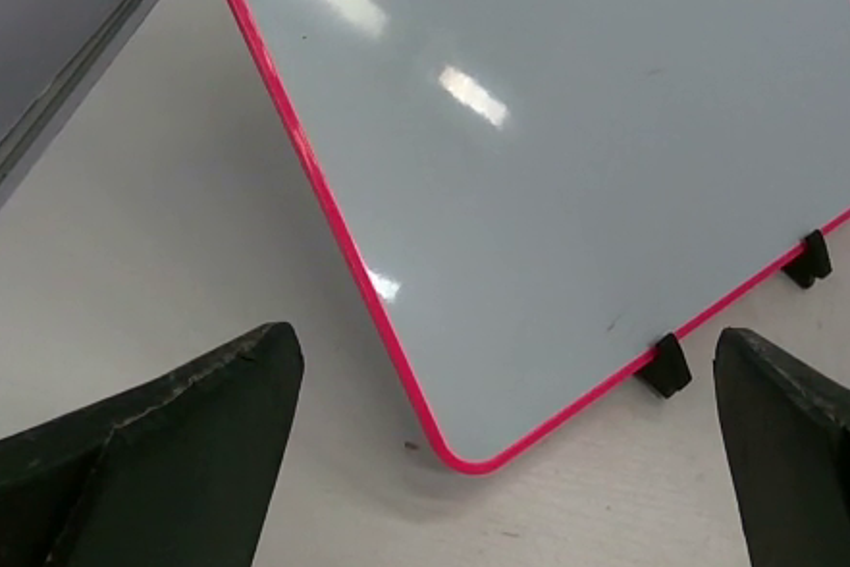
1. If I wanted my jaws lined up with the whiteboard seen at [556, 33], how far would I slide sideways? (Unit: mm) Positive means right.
17
